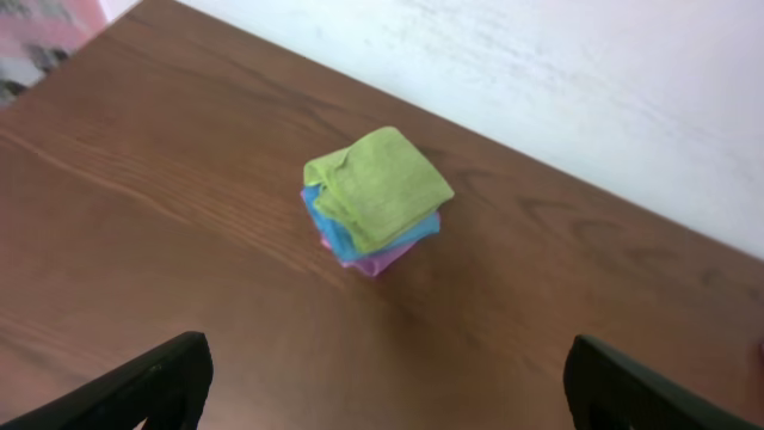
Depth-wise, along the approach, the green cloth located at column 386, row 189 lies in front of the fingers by 0.36 metres.
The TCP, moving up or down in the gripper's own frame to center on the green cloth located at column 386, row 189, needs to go 0.11 metres down.
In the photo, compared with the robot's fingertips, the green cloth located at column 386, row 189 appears higher.
